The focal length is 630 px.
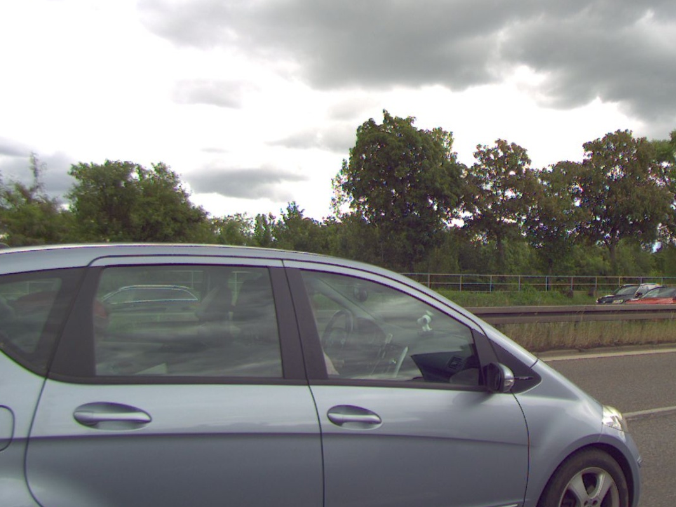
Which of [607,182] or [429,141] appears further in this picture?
[607,182]

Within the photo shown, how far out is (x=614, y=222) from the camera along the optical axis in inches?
1700

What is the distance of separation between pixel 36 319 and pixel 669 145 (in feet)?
176

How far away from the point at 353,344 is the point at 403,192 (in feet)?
112

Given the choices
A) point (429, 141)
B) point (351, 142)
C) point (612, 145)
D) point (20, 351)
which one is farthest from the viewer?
point (612, 145)

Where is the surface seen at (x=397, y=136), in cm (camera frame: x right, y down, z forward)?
(348, -646, 3590)

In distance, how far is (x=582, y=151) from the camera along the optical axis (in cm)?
4431

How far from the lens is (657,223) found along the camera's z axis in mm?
49699

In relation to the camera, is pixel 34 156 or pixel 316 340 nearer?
pixel 316 340

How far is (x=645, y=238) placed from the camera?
157 feet

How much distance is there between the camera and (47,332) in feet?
8.03

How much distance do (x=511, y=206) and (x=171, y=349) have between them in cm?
4160

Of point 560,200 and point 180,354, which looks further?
point 560,200

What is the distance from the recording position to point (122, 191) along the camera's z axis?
24.5 meters

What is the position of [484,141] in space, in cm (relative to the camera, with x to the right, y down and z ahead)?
(944, -693, 3943)

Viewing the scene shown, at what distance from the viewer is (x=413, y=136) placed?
1415 inches

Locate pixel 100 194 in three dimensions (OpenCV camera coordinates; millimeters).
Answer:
(-8737, -2099, 24521)

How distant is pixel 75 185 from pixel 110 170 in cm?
127

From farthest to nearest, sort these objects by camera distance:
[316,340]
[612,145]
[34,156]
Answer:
[612,145] > [34,156] > [316,340]

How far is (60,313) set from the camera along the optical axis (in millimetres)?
2189

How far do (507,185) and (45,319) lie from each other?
134 ft

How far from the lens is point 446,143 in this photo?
45226mm

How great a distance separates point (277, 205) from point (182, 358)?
36140 mm
